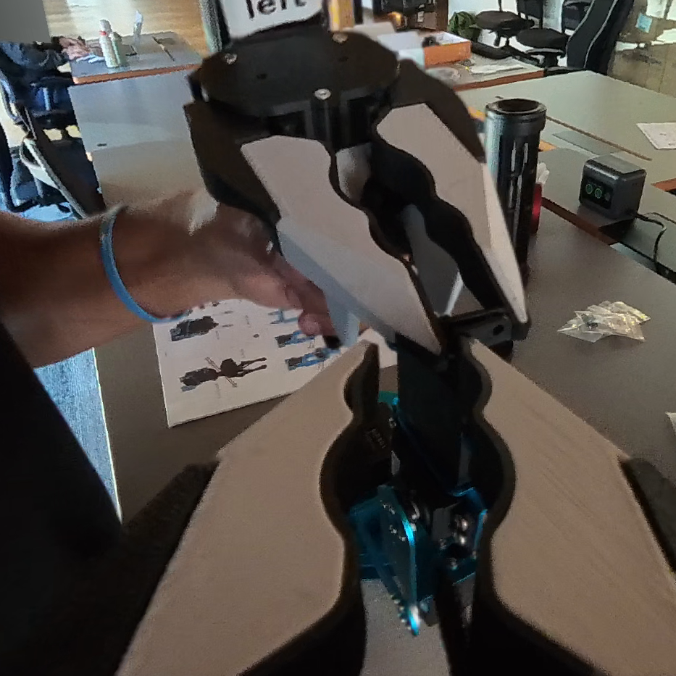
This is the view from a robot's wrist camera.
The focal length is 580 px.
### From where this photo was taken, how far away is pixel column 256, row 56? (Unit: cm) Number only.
23.5

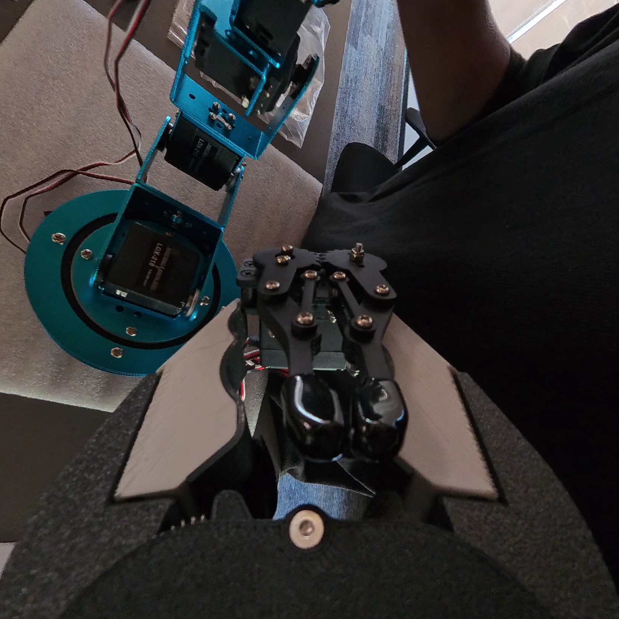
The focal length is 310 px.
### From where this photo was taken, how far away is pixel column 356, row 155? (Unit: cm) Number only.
138.4

